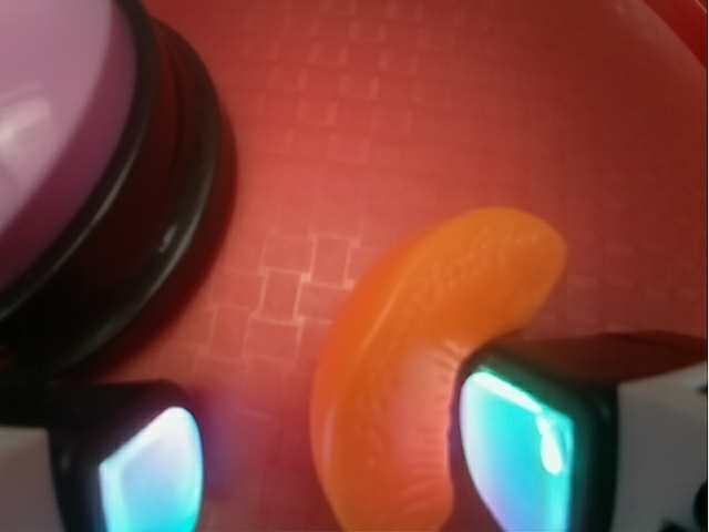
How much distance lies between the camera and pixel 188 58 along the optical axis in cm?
7.5

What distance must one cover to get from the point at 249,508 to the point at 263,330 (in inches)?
1.23

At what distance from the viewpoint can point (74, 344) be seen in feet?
0.200

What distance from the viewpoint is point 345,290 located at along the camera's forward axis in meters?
0.071

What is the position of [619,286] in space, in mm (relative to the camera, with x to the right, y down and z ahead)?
(59, 3, 72)

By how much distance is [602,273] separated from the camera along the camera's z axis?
0.238 ft

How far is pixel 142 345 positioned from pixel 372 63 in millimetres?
80

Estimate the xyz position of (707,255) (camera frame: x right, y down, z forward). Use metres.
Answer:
(0.085, -0.004, 0.074)

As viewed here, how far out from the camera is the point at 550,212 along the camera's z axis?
76 millimetres

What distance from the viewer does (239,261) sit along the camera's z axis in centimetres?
7.3

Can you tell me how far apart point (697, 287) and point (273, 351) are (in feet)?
0.302

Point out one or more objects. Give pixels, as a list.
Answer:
- small glossy orange crescent [421, 354]

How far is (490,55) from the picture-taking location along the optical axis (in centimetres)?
8.6

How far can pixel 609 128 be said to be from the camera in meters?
0.082

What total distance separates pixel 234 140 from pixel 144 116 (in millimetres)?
25
